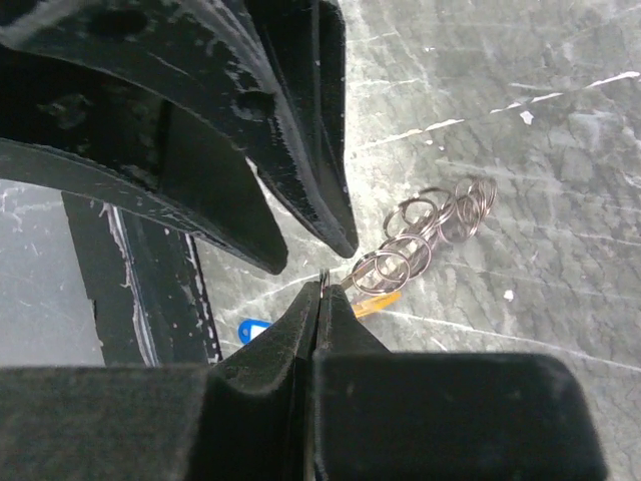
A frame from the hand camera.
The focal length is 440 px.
How far off is the yellow-orange key at (378, 303) from the spot at pixel (274, 238)? In inches, please.
6.4 in
The yellow-orange key at (378, 303) or the spot at pixel (381, 384): which one is farther away from the camera?
the yellow-orange key at (378, 303)
Of the spot at pixel (415, 146) and the spot at pixel (79, 81), is the latter farther from the camera? Reply YES or NO.
NO
Calculate the distance from the spot at pixel (552, 291) to the spot at pixel (253, 255). In inches, please.
8.2 in
Which sits further from the lens, the spot at pixel (552, 291) or the spot at pixel (253, 255)?
the spot at pixel (552, 291)
Determine whether the spot at pixel (274, 238) is positioned at a distance of less than 10 in from the camera. Reply YES or NO.
YES
What's the length of the vector from the spot at pixel (415, 146) to the spot at pixel (79, 81)? In inches, please.
8.7 in
How far does the camera sit from the spot at pixel (227, 266)? In inches, please.
13.5 in
